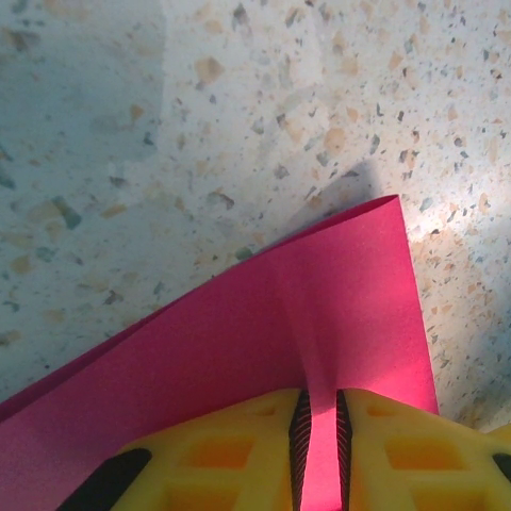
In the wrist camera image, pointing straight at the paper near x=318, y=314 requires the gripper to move up.
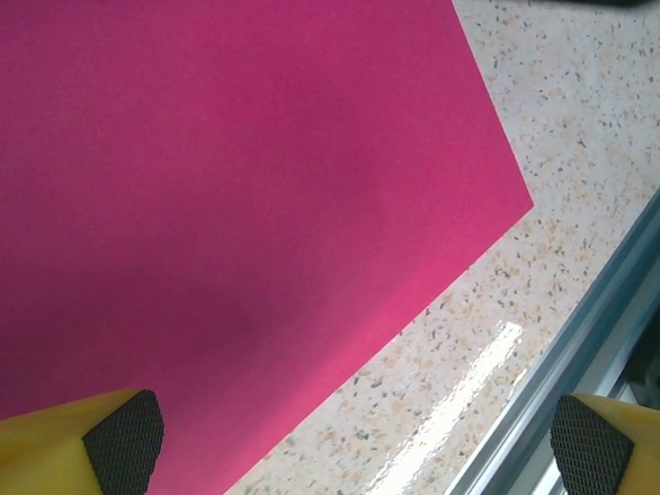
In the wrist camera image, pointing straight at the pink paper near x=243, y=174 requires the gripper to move up.
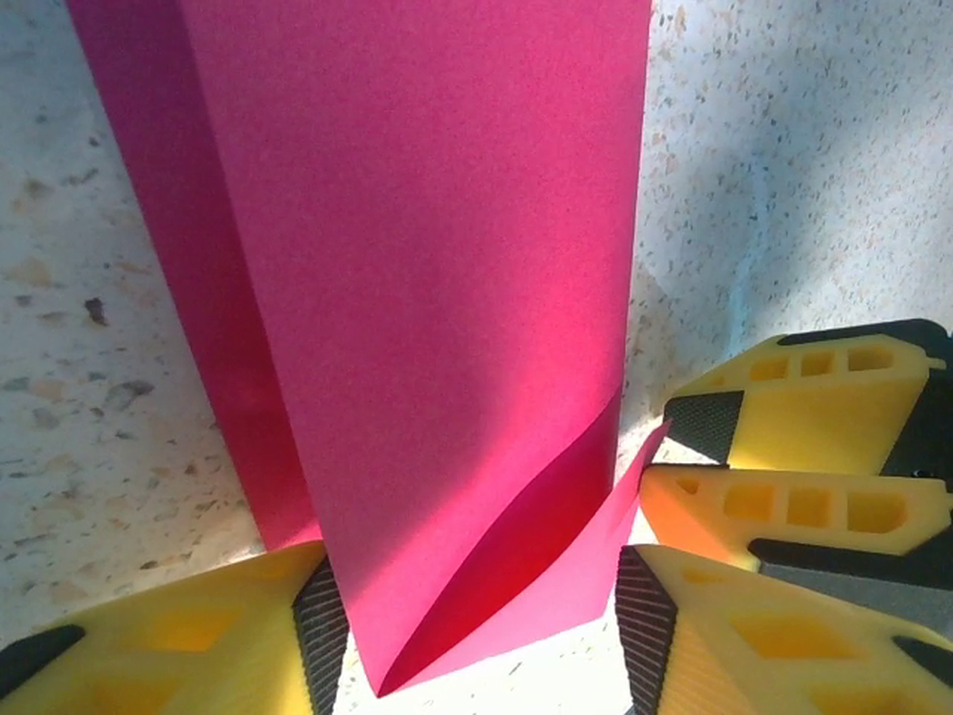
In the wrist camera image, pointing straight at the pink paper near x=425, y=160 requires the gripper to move up.
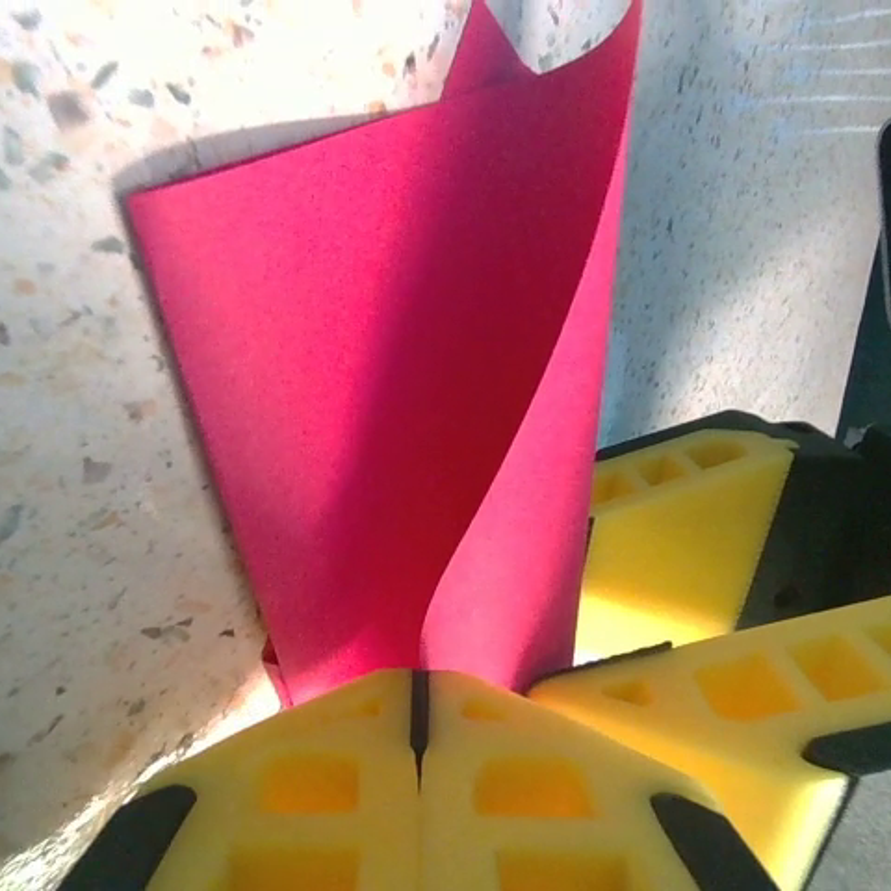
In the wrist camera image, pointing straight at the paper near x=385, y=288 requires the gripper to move up.
